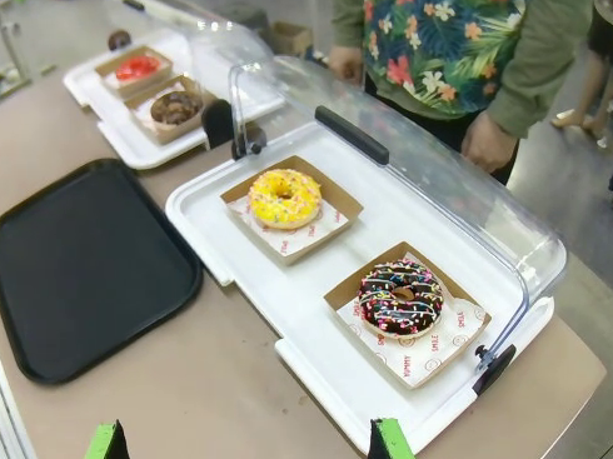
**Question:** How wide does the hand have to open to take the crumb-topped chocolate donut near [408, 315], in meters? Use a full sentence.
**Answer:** The physical width of the crumb-topped chocolate donut near [408, 315] comes out to 0.094 meters.

